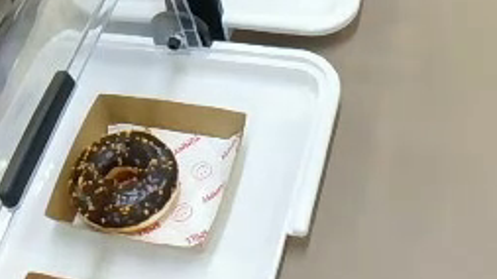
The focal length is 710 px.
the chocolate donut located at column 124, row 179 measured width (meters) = 0.090
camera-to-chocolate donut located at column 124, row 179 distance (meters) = 0.587
